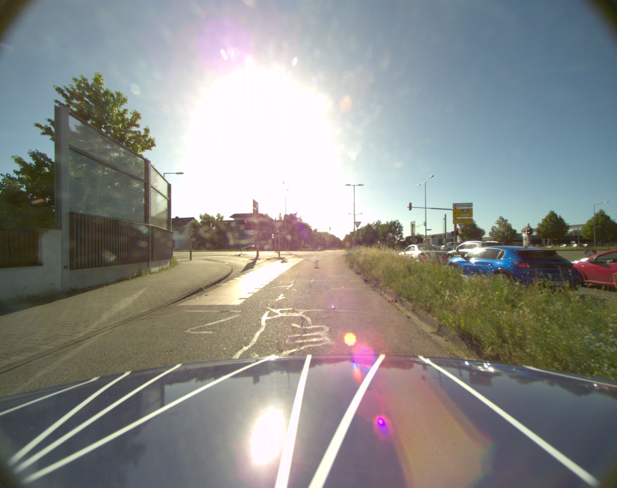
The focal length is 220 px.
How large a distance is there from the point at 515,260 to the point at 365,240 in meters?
69.7

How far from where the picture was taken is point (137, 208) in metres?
9.85

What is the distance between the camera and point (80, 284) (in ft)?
23.0

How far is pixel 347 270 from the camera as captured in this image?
510 inches

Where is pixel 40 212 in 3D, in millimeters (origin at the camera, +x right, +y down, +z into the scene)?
(-9307, -1178, 7495)

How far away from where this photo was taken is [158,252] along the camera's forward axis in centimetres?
1144

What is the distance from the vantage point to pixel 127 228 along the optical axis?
8.89 metres

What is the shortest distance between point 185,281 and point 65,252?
148 inches

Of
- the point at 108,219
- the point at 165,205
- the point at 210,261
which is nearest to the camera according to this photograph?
the point at 108,219

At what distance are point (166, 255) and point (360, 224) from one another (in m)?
18.6

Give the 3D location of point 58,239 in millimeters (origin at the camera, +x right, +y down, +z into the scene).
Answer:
(-7300, -189, 6292)

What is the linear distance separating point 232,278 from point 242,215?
6539 cm

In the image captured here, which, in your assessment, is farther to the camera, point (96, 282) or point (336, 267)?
point (336, 267)

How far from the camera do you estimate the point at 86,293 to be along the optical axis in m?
6.92

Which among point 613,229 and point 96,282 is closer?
point 96,282

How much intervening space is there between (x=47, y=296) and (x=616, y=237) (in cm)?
9879

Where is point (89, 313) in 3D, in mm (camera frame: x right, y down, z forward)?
(-5466, 1653, 5381)

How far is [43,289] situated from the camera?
5.95 m

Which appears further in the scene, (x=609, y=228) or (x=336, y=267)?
(x=609, y=228)

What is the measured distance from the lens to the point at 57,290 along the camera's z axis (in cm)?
625

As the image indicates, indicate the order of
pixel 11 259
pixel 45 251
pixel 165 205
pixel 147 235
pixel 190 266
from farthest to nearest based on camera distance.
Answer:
pixel 190 266
pixel 165 205
pixel 147 235
pixel 45 251
pixel 11 259

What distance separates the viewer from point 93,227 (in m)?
7.31

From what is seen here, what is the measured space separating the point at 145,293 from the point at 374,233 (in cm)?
7315
